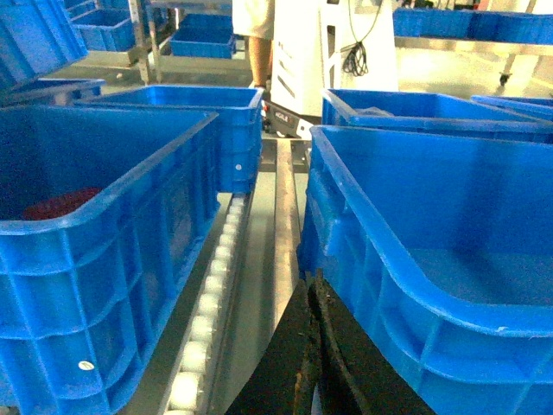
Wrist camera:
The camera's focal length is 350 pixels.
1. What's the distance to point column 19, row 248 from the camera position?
Approximately 18.4 centimetres.
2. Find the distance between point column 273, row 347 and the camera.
Approximately 7.4 centimetres.
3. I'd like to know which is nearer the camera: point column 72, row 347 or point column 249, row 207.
Point column 72, row 347.
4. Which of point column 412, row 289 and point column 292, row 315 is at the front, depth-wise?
Point column 292, row 315.
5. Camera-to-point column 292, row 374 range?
Approximately 6.8 centimetres.
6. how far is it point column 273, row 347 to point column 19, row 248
Approximately 17.7 centimetres.
